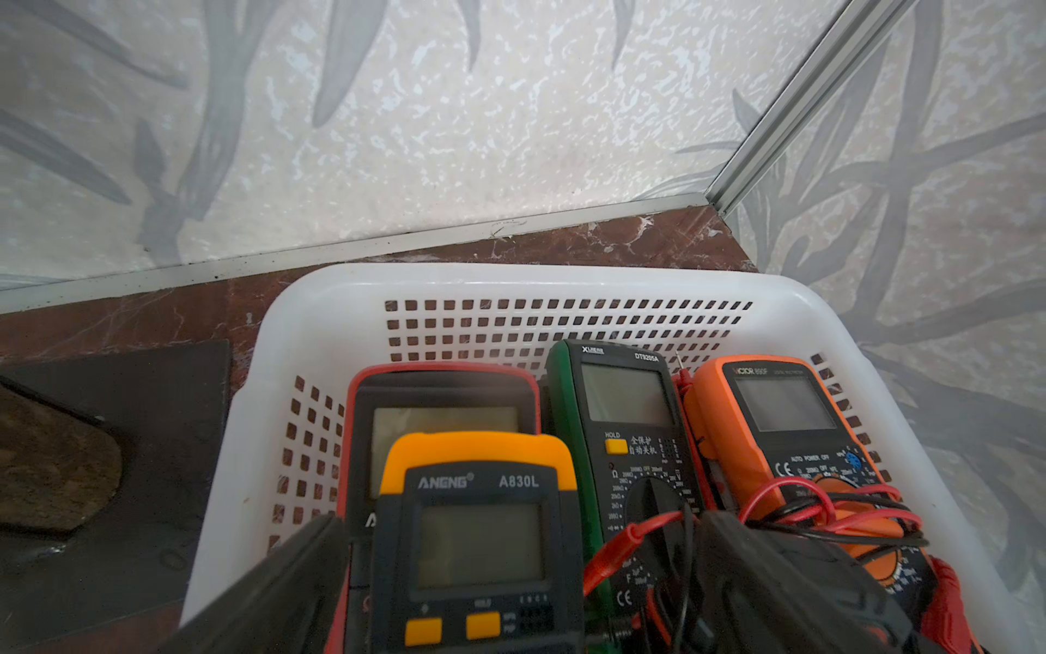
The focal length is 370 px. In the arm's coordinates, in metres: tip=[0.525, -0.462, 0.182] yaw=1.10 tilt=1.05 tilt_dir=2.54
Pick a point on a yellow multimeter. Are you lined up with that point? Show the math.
Yellow multimeter: at (479, 544)
Going straight down, the gripper lands at: (499, 542)
Error right in the image ≈ -0.007 m
Error up in the image ≈ 0.000 m
Image right, in the arm's axes = (cos(yaw), sin(yaw)) = (cos(1.10), sin(1.10)) = (0.454, 0.891)
Image up, in the arm's axes = (-sin(yaw), cos(yaw)) = (-0.891, 0.454)
Move = error right × image right + error up × image up = -0.007 × (0.454, 0.891) + 0.000 × (-0.891, 0.454) = (-0.003, -0.006) m
Goal = tip + move = (0.525, -0.462) + (-0.003, -0.006) = (0.522, -0.468) m
Distance to move = √((-0.003)² + (-0.006)²) = 0.007 m
Lined up (within 0.02 m)? 0.007 < 0.02, so yes
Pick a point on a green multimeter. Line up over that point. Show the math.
Green multimeter: at (622, 395)
Going straight down, the gripper lands at: (499, 542)
Error right in the image ≈ 0.086 m
Error up in the image ≈ 0.078 m
Image right, in the arm's axes = (cos(yaw), sin(yaw)) = (cos(1.10), sin(1.10)) = (0.454, 0.891)
Image up, in the arm's axes = (-sin(yaw), cos(yaw)) = (-0.891, 0.454)
Move = error right × image right + error up × image up = 0.086 × (0.454, 0.891) + 0.078 × (-0.891, 0.454) = (-0.030, 0.112) m
Goal = tip + move = (0.525, -0.462) + (-0.030, 0.112) = (0.495, -0.350) m
Distance to move = √((-0.030)² + 0.112²) = 0.116 m
Lined up before moving (within 0.02 m)? 0.116 ≥ 0.02, so no
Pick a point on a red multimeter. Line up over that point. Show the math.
Red multimeter: at (441, 391)
Going straight down, the gripper lands at: (499, 542)
Error right in the image ≈ -0.024 m
Error up in the image ≈ 0.056 m
Image right, in the arm's axes = (cos(yaw), sin(yaw)) = (cos(1.10), sin(1.10)) = (0.454, 0.891)
Image up, in the arm's axes = (-sin(yaw), cos(yaw)) = (-0.891, 0.454)
Move = error right × image right + error up × image up = -0.024 × (0.454, 0.891) + 0.056 × (-0.891, 0.454) = (-0.061, 0.004) m
Goal = tip + move = (0.525, -0.462) + (-0.061, 0.004) = (0.464, -0.458) m
Distance to move = √((-0.061)² + 0.004²) = 0.061 m
Lined up before moving (within 0.02 m)? 0.061 ≥ 0.02, so no
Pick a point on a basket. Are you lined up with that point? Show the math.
Basket: at (510, 283)
Going straight down, the gripper lands at: (499, 542)
Error right in the image ≈ 0.008 m
Error up in the image ≈ 0.122 m
Image right, in the arm's axes = (cos(yaw), sin(yaw)) = (cos(1.10), sin(1.10)) = (0.454, 0.891)
Image up, in the arm's axes = (-sin(yaw), cos(yaw)) = (-0.891, 0.454)
Move = error right × image right + error up × image up = 0.008 × (0.454, 0.891) + 0.122 × (-0.891, 0.454) = (-0.105, 0.063) m
Goal = tip + move = (0.525, -0.462) + (-0.105, 0.063) = (0.420, -0.399) m
Distance to move = √((-0.105)² + 0.063²) = 0.122 m
Lined up (within 0.02 m)? 0.122 ≥ 0.02, so no
